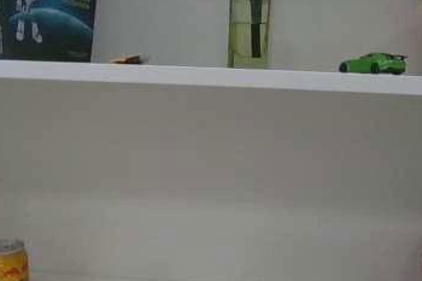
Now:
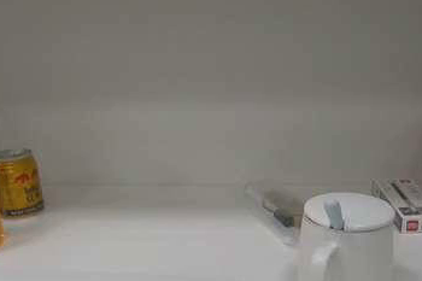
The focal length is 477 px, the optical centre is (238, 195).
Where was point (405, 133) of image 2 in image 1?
[396, 246]
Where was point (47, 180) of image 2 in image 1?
[36, 268]
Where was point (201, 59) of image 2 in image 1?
[202, 163]
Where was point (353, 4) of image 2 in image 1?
[351, 123]
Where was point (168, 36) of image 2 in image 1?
[170, 139]
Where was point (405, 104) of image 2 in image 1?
[397, 219]
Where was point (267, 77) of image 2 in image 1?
[264, 184]
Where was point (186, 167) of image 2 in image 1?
[178, 264]
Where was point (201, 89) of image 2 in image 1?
[199, 191]
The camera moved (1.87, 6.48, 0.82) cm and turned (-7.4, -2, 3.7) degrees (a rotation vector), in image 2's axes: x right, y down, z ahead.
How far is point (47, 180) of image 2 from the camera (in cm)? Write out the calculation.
Match in image 1: (36, 268)
Lens distortion: small
Without the rotation = (36, 268) rotated by (7.4, 2, -3.7) degrees = (61, 217)
Disparity in y = 217 - 180 = 37 px
Pixels from centre = 217 - 195 = 22 px
Depth = (focal length * move down - pixels from centre * move ahead) / disparity = (477 * 6.48 - 22 * 0.82) / 37 = (3090.96 - 18.04) / 37 = 3072.92 / 37 = 83.1 cm
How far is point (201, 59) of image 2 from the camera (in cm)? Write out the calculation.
Match in image 1: (202, 163)
Lens distortion: small
Without the rotation = (202, 163) rotated by (7.4, 2, -3.7) degrees = (214, 102)
Disparity in y = 102 - 59 = 43 px
Pixels from centre = 102 - 195 = -93 px
Depth = (focal length * move down - pixels from centre * move ahead) / disparity = (477 * 6.48 - (-93) * 0.82) / 43 = (3090.96 - (-76.26)) / 43 = 3167.22 / 43 = 73.7 cm
